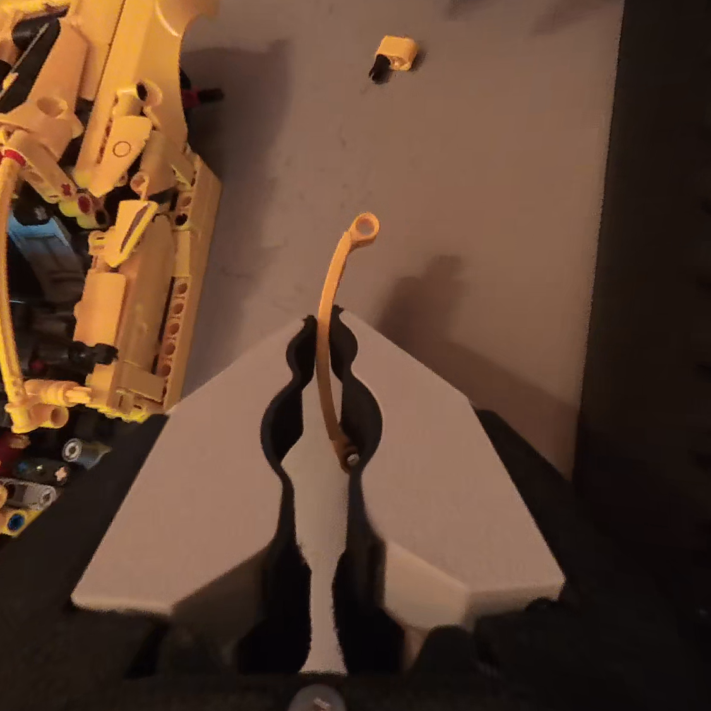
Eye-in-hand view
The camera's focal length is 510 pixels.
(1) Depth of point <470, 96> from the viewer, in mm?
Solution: approx. 190 mm
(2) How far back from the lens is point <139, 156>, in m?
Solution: approx. 0.17 m
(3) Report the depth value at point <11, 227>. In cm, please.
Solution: approx. 17 cm
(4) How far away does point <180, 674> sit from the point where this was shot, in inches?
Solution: approx. 2 in
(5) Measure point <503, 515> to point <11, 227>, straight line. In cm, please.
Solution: approx. 18 cm
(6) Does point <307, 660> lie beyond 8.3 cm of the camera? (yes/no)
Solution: yes
